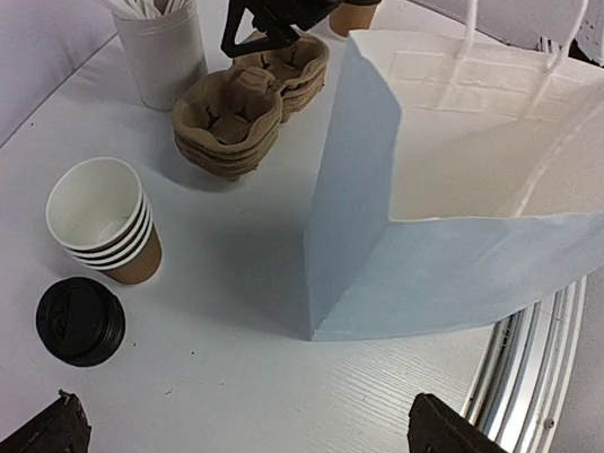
1. Suppose the upright pale blue paper bag @ (443,231) and a cup placed at the exact middle of the image trade positions. Which way does the upright pale blue paper bag @ (443,231) travel, right or left?
left
2. Turned upside down, would this picture show the loose black lid @ (79,321) on the gripper's right?
yes
3. Hand placement for shoving the loose black lid @ (79,321) toward the gripper: left or right side of it, from the camera's view?
left
